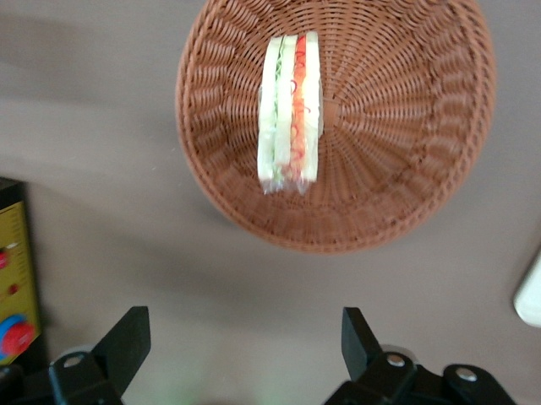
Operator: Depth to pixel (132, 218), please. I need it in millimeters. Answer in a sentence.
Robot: The distance from the camera to pixel (132, 218) is 430mm.
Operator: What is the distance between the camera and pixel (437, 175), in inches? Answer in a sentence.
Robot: Pixel (437, 175) lies at roughly 13.0in from the camera.
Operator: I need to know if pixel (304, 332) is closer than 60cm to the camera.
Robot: Yes
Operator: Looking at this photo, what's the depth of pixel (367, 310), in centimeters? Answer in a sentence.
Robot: Pixel (367, 310) sits 45.3cm from the camera.
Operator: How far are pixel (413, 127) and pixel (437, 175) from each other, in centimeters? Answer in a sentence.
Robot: The 3D distance between pixel (413, 127) and pixel (437, 175) comes to 5.6cm.
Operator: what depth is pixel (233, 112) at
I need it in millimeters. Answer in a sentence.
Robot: Pixel (233, 112) lies at roughly 354mm from the camera.
